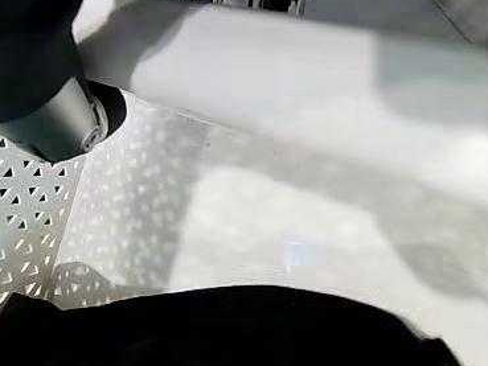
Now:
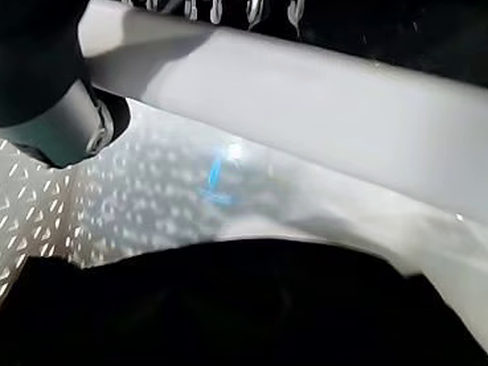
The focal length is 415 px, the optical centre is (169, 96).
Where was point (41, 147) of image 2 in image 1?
on the gripper
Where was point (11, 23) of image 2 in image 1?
on the gripper
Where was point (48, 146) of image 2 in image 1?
on the gripper
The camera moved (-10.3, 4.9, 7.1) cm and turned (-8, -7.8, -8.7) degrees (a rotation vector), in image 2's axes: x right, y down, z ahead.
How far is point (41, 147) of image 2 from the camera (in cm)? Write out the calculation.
Same point in image 1: it moves with the camera, so can't triangulate
Depth by eye ~ 9.5 cm
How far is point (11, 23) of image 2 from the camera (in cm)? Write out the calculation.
Same point in image 1: it moves with the camera, so can't triangulate
Depth by eye ~ 6.0 cm
